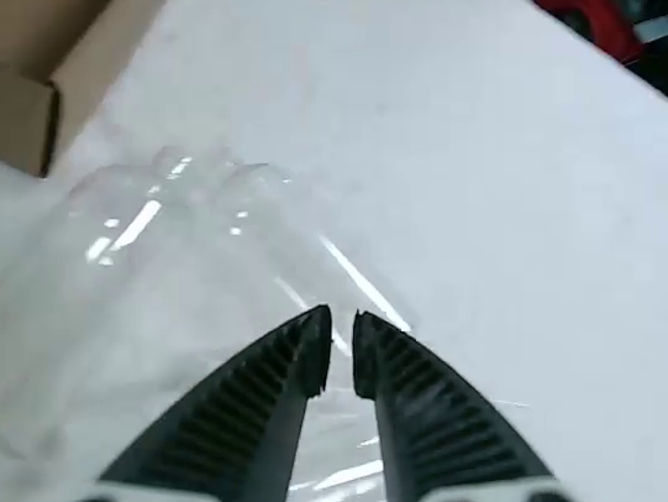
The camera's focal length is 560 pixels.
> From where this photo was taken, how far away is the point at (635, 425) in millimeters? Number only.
332
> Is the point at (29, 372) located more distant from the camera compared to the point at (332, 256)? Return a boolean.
false
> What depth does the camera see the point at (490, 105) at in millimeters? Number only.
413
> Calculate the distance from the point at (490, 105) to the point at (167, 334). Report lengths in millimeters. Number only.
302
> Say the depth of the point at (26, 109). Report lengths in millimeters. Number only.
183
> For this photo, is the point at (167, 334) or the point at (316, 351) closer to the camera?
point at (316, 351)
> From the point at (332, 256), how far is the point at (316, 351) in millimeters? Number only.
146
